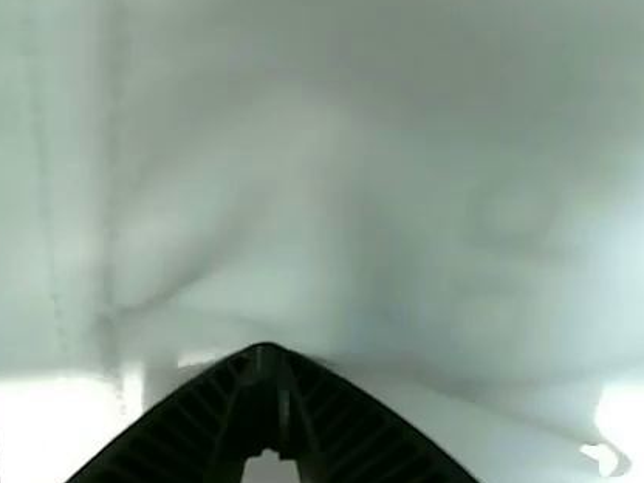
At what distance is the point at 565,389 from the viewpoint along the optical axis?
15.7 cm

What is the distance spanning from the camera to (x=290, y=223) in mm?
137

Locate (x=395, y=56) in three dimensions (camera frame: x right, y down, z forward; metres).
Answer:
(0.013, -0.032, 0.123)

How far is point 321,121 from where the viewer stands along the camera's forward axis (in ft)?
0.421

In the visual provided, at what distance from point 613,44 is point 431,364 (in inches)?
2.89

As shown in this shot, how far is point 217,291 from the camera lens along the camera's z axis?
14.4 cm

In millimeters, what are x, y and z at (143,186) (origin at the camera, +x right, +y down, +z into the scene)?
(-33, -10, 132)

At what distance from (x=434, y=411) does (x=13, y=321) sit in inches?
3.64

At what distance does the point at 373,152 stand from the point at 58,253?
6.4cm

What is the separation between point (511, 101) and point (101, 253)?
0.082m

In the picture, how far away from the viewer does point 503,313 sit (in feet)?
0.482

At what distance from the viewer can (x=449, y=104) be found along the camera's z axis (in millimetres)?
126

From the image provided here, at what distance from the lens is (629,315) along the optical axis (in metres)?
0.147

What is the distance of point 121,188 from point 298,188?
3.3 centimetres

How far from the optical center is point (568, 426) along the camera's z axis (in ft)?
0.530

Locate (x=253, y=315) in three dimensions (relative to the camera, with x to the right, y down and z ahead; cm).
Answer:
(-1.4, 1.5, 14.6)

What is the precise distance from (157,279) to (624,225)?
0.093m

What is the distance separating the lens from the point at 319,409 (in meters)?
0.128
